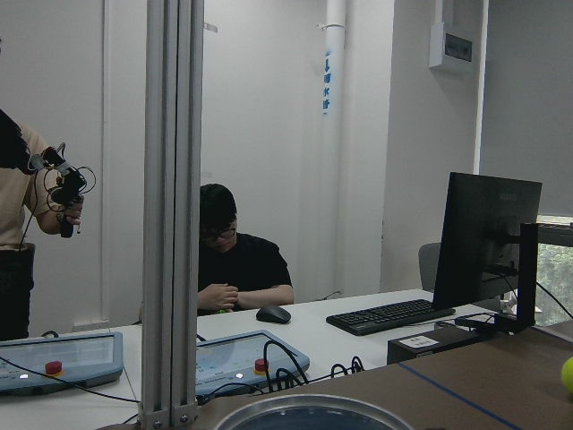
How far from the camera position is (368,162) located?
7.833 ft

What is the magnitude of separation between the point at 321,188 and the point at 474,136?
1031 millimetres

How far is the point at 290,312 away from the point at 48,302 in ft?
4.92

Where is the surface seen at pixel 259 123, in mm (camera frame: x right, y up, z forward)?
(-175, 597, 2650)

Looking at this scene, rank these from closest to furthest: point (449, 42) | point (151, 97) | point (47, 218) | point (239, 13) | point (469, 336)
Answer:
point (151, 97)
point (469, 336)
point (47, 218)
point (449, 42)
point (239, 13)

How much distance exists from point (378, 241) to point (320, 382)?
5.804ft

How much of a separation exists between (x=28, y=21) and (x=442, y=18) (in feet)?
7.11

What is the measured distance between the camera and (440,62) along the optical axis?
7.657 ft

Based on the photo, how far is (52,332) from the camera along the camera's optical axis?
1058 mm

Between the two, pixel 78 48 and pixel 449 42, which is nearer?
pixel 78 48

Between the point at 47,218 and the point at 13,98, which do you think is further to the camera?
the point at 13,98

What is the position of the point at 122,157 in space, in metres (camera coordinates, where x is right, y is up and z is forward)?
(-0.884, 0.320, 2.235)

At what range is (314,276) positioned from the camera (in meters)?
2.73

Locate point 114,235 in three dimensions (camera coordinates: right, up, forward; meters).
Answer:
(-0.939, -0.100, 2.262)

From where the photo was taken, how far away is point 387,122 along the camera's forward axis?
2.26 metres

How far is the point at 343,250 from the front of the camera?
8.481 feet

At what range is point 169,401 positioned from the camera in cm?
50.6

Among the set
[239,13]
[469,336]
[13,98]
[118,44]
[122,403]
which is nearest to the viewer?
[122,403]

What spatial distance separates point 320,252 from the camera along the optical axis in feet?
8.60

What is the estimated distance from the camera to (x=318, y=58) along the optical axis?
9.158 feet

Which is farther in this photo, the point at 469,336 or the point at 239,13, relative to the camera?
the point at 239,13

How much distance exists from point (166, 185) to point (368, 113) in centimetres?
205.8

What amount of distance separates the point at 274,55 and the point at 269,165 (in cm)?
69.8
